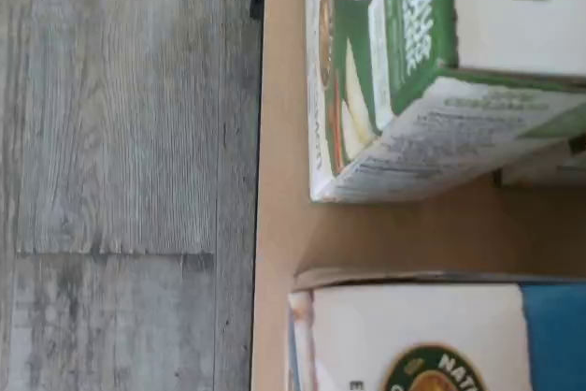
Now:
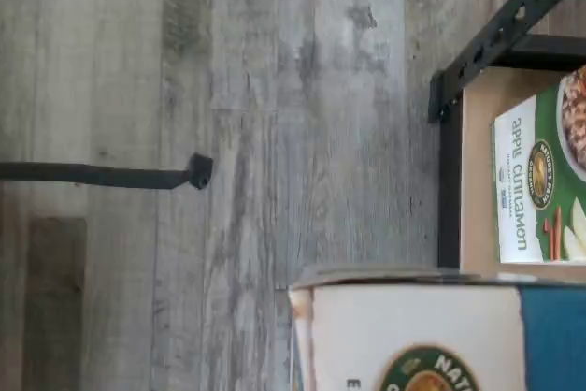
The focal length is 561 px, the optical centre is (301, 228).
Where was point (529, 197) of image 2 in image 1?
[320, 77]
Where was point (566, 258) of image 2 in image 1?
[347, 159]
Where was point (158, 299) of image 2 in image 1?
out of view
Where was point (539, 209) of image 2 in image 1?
[326, 90]
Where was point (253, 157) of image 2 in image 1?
out of view
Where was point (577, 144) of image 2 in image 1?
out of view
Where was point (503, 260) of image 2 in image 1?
[312, 195]
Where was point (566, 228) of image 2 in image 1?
[343, 104]
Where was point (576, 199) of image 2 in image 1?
[348, 45]
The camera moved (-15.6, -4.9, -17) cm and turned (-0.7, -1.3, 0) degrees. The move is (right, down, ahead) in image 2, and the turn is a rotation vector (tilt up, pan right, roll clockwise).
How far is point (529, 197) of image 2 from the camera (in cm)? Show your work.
Same point in image 1: (320, 77)
Lens distortion: small
Without the rotation = (320, 77) rotated by (0.7, 1.3, 0) degrees = (333, 69)
Disparity in x = 333 - 529 = -196 px
Pixels from centre = 333 - 301 = 32 px
Depth = (focal length * move right - pixels from centre * move ahead) / disparity = (561 * (-15.6) - 32 * (-17)) / (-196) = (-8751.6 - (-544)) / (-196) = -8207.6 / (-196) = 41.9 cm
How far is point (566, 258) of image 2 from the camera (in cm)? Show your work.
Same point in image 1: (347, 159)
Lens distortion: small
Without the rotation = (347, 159) rotated by (0.7, 1.3, 0) degrees = (360, 152)
Disparity in x = 360 - 566 = -206 px
Pixels from centre = 360 - 301 = 59 px
Depth = (focal length * move right - pixels from centre * move ahead) / disparity = (561 * (-15.6) - 59 * (-17)) / (-206) = (-8751.6 - (-1003)) / (-206) = -7748.6 / (-206) = 37.6 cm
